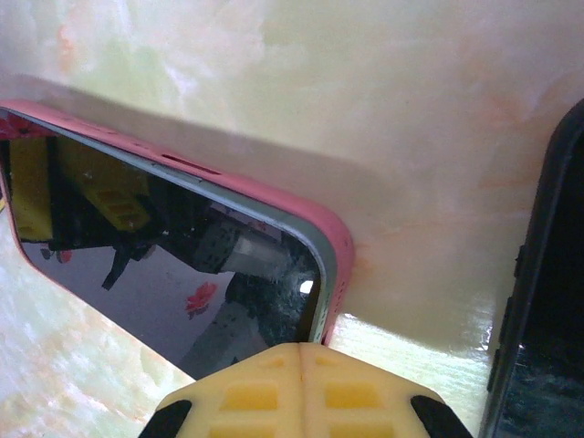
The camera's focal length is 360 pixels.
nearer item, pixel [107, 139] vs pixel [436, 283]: pixel [436, 283]
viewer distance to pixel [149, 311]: 12.5 centimeters
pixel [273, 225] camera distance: 8.5 centimeters
